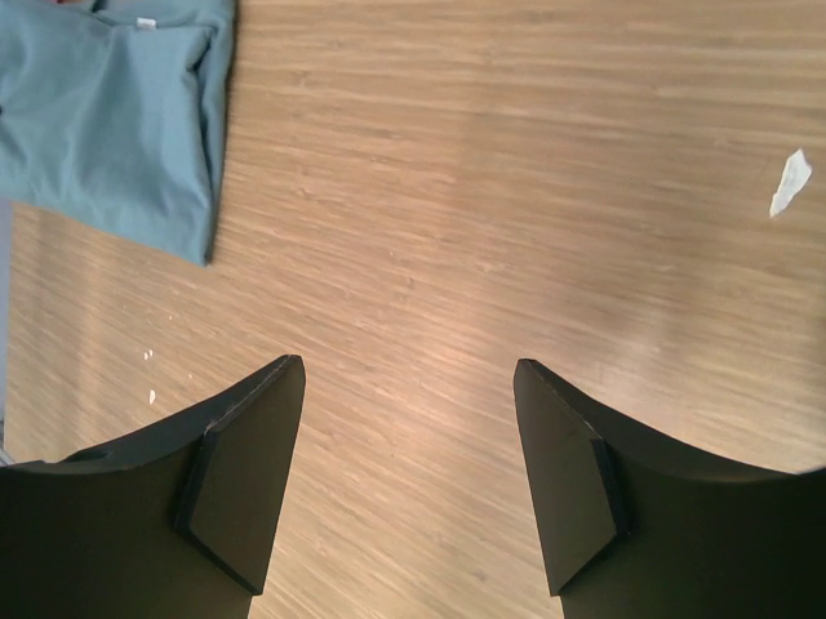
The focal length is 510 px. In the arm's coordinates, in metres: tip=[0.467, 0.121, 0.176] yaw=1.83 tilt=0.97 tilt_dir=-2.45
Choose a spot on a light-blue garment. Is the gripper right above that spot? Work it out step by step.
Light-blue garment: pixel (112, 102)
Where the gripper would land: (558, 336)
Offset right in the image ≈ -0.389 m
Offset up in the image ≈ 0.192 m
Image right, in the arm's axes = (cos(yaw), sin(yaw)) = (cos(1.83), sin(1.83)) = (-0.256, 0.967)
Image up, in the arm's axes = (-sin(yaw), cos(yaw)) = (-0.967, -0.256)
Move = offset right × image right + offset up × image up = -0.389 × (-0.256, 0.967) + 0.192 × (-0.967, -0.256) = (-0.086, -0.425) m
Goal = tip + move = (0.467, 0.121) + (-0.086, -0.425) = (0.381, -0.304) m
Distance to move = √((-0.086)² + (-0.425)²) = 0.434 m
Lined up (within 0.02 m)? 0.434 ≥ 0.02, so no
